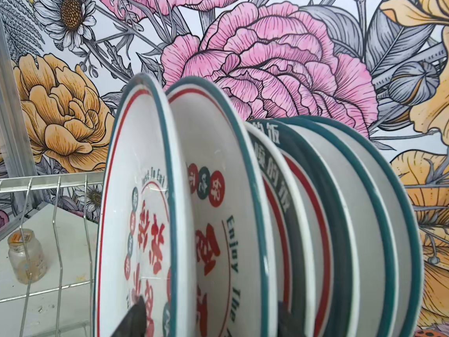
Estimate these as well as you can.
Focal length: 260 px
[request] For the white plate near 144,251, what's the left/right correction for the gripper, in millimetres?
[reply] 38 mm left
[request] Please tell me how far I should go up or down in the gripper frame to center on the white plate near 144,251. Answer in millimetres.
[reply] 25 mm down
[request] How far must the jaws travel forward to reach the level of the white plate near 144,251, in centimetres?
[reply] 5.5 cm
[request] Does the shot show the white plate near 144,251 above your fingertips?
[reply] yes
